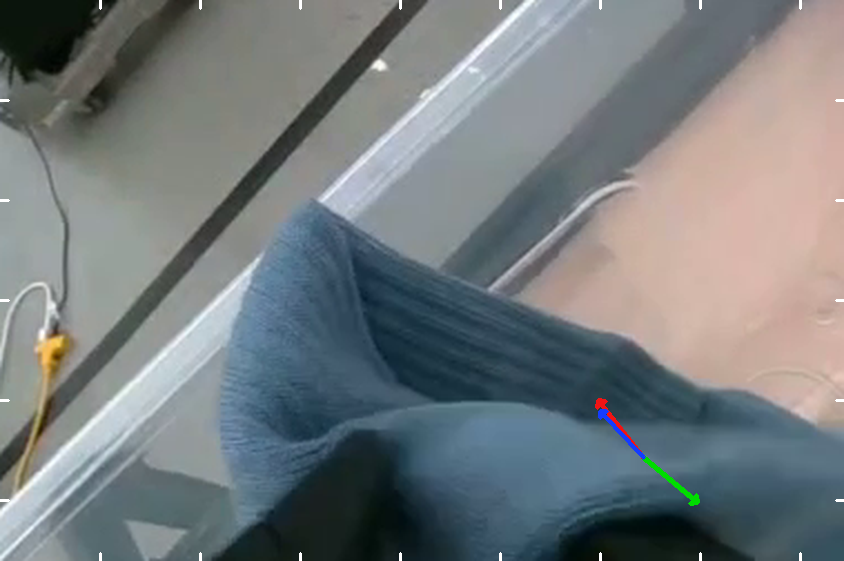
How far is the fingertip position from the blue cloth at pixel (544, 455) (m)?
0.029 meters

